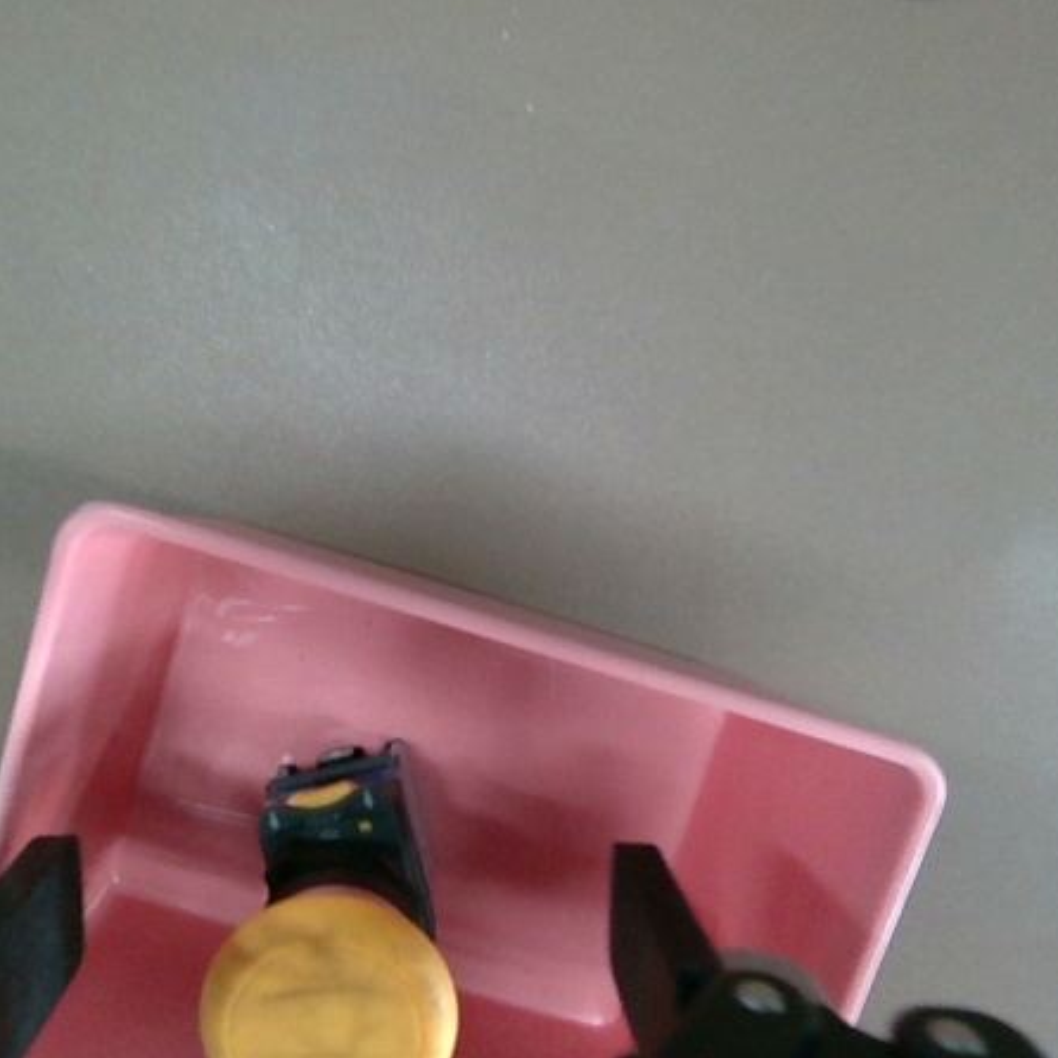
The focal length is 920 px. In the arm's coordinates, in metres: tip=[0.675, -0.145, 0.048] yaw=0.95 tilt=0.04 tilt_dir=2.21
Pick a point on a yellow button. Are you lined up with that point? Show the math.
Yellow button: at (328, 1002)
Spot straight below the gripper: (355, 866)
Gap right in the picture: about -0.002 m
Gap up in the picture: about -0.008 m
Picture right, in the arm's axes = (cos(yaw), sin(yaw)) = (cos(0.95), sin(0.95)) = (0.582, 0.813)
Picture up, in the arm's axes = (-sin(yaw), cos(yaw)) = (-0.813, 0.582)
Move = gap right * picture right + gap up * picture up = -0.002 * (0.582, 0.813) + (-0.008) * (-0.813, 0.582) = (0.005, -0.006) m
New position = tip + move = (0.675, -0.145) + (0.005, -0.006) = (0.680, -0.151) m
Length of the move = sqrt(0.005^2 + (-0.006)^2) = 0.008 m
Lined up (within 0.02 m)? 0.008 < 0.02, so yes
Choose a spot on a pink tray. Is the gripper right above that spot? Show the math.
Pink tray: at (482, 622)
Spot straight below the gripper: (355, 866)
Gap right in the picture: about 0.022 m
Gap up in the picture: about 0.047 m
Picture right, in the arm's axes = (cos(yaw), sin(yaw)) = (cos(0.95), sin(0.95)) = (0.582, 0.813)
Picture up, in the arm's axes = (-sin(yaw), cos(yaw)) = (-0.813, 0.582)
Move = gap right * picture right + gap up * picture up = 0.022 * (0.582, 0.813) + 0.047 * (-0.813, 0.582) = (-0.025, 0.045) m
New position = tip + move = (0.675, -0.145) + (-0.025, 0.045) = (0.650, -0.100) m
Length of the move = sqrt((-0.025)^2 + 0.045^2) = 0.051 m
Lined up (within 0.02 m)? 0.051 >= 0.02, so no
